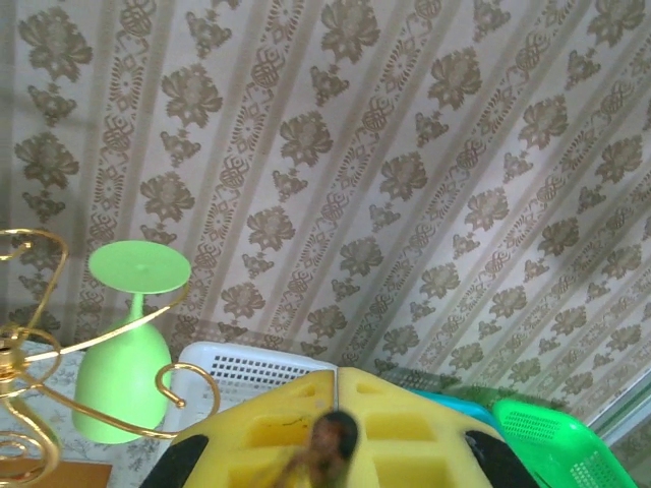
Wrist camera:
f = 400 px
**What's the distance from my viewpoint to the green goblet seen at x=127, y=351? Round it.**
about 33 centimetres

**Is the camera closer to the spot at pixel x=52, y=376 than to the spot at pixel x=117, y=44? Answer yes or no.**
no

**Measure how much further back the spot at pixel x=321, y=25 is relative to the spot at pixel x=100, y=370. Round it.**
about 10 centimetres

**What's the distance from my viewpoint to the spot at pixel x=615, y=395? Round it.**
about 85 centimetres

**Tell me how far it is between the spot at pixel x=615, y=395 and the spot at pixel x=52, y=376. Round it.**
about 106 centimetres

